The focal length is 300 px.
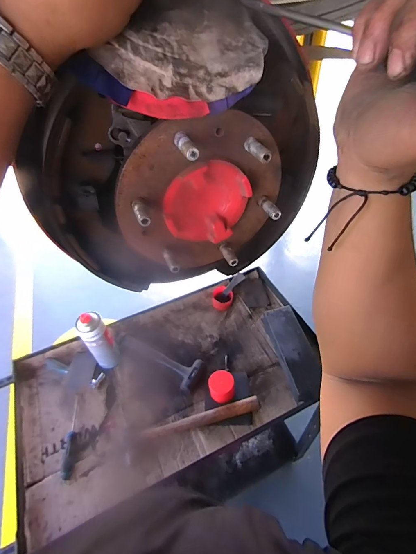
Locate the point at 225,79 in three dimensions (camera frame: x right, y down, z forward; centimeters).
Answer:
(1.3, -15.0, 22.7)

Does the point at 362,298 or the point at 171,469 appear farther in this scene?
the point at 171,469

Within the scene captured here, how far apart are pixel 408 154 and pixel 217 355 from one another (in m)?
0.770

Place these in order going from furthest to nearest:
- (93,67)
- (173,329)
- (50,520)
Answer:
(173,329) > (50,520) > (93,67)

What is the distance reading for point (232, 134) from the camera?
272 millimetres

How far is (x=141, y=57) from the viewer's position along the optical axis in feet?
0.699

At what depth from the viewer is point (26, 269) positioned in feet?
7.617

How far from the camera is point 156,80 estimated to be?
0.716ft

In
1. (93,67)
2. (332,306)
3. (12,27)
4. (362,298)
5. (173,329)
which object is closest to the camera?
(12,27)

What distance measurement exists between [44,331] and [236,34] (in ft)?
7.434

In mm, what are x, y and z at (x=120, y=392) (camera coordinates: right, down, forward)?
(-243, 322, 847)

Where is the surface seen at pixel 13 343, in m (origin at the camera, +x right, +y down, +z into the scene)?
(-1.312, 0.449, 2.050)

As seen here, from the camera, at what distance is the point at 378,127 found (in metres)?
0.177

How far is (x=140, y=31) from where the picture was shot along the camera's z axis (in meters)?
0.216

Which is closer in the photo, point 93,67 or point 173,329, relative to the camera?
point 93,67

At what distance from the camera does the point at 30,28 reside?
6.19 inches

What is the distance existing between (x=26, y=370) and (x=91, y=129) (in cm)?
83.8

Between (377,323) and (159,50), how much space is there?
28.5 cm

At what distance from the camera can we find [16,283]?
7.687 feet

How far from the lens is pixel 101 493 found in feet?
2.212

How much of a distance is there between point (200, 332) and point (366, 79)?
0.792 m

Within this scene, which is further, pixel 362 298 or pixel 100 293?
pixel 100 293

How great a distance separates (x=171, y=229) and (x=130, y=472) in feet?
2.061
